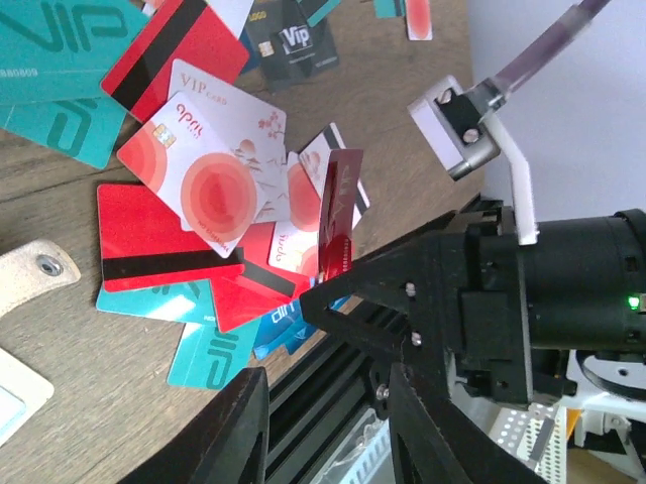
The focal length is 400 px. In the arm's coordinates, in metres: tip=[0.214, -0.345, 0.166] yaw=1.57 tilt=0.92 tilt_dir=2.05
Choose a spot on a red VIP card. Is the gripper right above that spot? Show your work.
Red VIP card: pixel (185, 30)
Spot straight below the gripper: (94, 306)
Offset right in the picture ≈ 0.051 m
Offset up in the picture ≈ 0.150 m
Picture right, in the arm's axes = (cos(yaw), sin(yaw)) = (cos(1.57), sin(1.57)) = (0.001, 1.000)
Picture up, in the arm's axes = (-sin(yaw), cos(yaw)) = (-1.000, 0.001)
Move = offset right × picture right + offset up × picture up = 0.051 × (0.001, 1.000) + 0.150 × (-1.000, 0.001) = (-0.150, 0.051) m
Target = tip + move = (0.214, -0.345) + (-0.150, 0.051) = (0.064, -0.294) m
Distance to move = √((-0.150)² + 0.051²) = 0.158 m
Lined up (within 0.02 m)? 0.158 ≥ 0.02, so no
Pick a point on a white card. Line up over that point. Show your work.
White card: pixel (247, 123)
Spot straight below the gripper: (94, 306)
Offset right in the picture ≈ 0.093 m
Offset up in the picture ≈ 0.105 m
Picture right, in the arm's axes = (cos(yaw), sin(yaw)) = (cos(1.57), sin(1.57)) = (0.001, 1.000)
Picture up, in the arm's axes = (-sin(yaw), cos(yaw)) = (-1.000, 0.001)
Move = offset right × picture right + offset up × picture up = 0.093 × (0.001, 1.000) + 0.105 × (-1.000, 0.001) = (-0.105, 0.093) m
Target = tip + move = (0.214, -0.345) + (-0.105, 0.093) = (0.109, -0.252) m
Distance to move = √((-0.105)² + 0.093²) = 0.140 m
Already lined up (within 0.02 m)? 0.140 ≥ 0.02, so no
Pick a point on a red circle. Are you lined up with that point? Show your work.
Red circle: pixel (218, 189)
Spot straight below the gripper: (94, 306)
Offset right in the picture ≈ 0.070 m
Offset up in the picture ≈ 0.061 m
Picture right, in the arm's axes = (cos(yaw), sin(yaw)) = (cos(1.57), sin(1.57)) = (0.001, 1.000)
Picture up, in the arm's axes = (-sin(yaw), cos(yaw)) = (-1.000, 0.001)
Move = offset right × picture right + offset up × picture up = 0.070 × (0.001, 1.000) + 0.061 × (-1.000, 0.001) = (-0.061, 0.070) m
Target = tip + move = (0.214, -0.345) + (-0.061, 0.070) = (0.153, -0.275) m
Distance to move = √((-0.061)² + 0.070²) = 0.093 m
Lined up (within 0.02 m)? 0.093 ≥ 0.02, so no
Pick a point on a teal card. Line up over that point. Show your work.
Teal card: pixel (62, 44)
Spot straight below the gripper: (94, 306)
Offset right in the picture ≈ -0.010 m
Offset up in the picture ≈ 0.123 m
Picture right, in the arm's axes = (cos(yaw), sin(yaw)) = (cos(1.57), sin(1.57)) = (0.001, 1.000)
Picture up, in the arm's axes = (-sin(yaw), cos(yaw)) = (-1.000, 0.001)
Move = offset right × picture right + offset up × picture up = -0.010 × (0.001, 1.000) + 0.123 × (-1.000, 0.001) = (-0.123, -0.010) m
Target = tip + move = (0.214, -0.345) + (-0.123, -0.010) = (0.091, -0.355) m
Distance to move = √((-0.123)² + (-0.010)²) = 0.123 m
Already lined up (within 0.02 m)? 0.123 ≥ 0.02, so no
